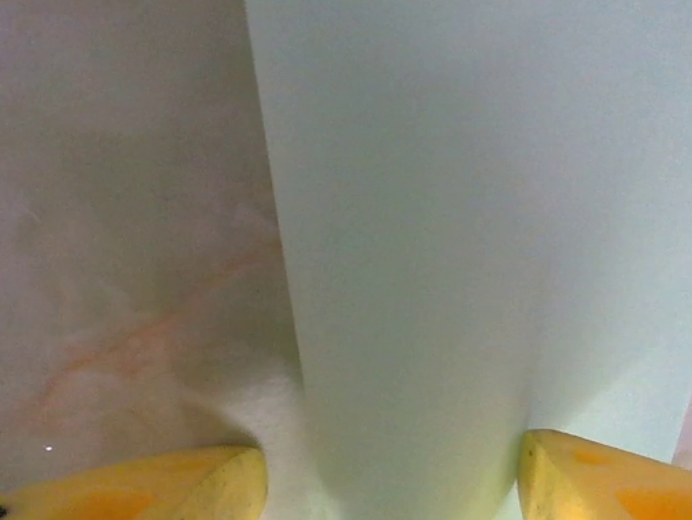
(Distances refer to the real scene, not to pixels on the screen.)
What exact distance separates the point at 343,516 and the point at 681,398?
0.083 meters

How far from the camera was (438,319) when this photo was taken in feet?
0.289

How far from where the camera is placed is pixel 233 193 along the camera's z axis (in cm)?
6.9

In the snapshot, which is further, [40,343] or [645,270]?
[645,270]

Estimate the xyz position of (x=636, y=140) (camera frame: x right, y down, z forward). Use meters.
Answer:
(0.047, -0.019, 0.083)

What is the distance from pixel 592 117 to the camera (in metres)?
0.079

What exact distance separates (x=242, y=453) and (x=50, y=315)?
0.118ft

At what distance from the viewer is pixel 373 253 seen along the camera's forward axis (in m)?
0.079

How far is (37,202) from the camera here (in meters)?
0.063

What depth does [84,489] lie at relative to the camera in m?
0.072

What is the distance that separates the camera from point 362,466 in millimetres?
99

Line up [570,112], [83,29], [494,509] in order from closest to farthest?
1. [83,29]
2. [570,112]
3. [494,509]

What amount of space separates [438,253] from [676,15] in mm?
49

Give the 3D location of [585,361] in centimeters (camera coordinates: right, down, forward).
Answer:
(4.8, 2.0, 10.4)

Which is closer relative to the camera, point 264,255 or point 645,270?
point 264,255

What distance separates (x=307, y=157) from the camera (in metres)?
0.070

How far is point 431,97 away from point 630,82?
1.29 inches

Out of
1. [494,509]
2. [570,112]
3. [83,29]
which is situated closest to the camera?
[83,29]

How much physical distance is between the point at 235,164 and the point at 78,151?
1.8cm

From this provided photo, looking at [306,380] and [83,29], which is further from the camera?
[306,380]

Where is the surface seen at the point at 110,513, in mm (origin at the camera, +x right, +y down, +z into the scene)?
(-32, 35, 74)

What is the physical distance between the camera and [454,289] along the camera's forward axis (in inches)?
3.40

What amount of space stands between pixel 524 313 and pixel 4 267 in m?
0.078
